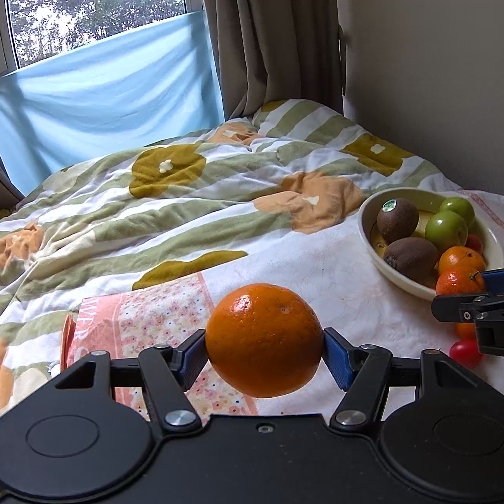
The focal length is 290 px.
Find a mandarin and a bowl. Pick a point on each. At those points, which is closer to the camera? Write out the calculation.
Mandarin: at (264, 340), depth ≈ 12.0 cm
Bowl: at (428, 202), depth ≈ 36.6 cm
Compare the depths: 12.0 < 36.6
Closer to the camera: mandarin
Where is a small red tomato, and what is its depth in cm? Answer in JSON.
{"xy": [465, 352], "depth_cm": 20.9}
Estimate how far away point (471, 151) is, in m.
0.769
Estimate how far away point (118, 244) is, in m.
0.673
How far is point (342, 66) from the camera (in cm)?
113.8
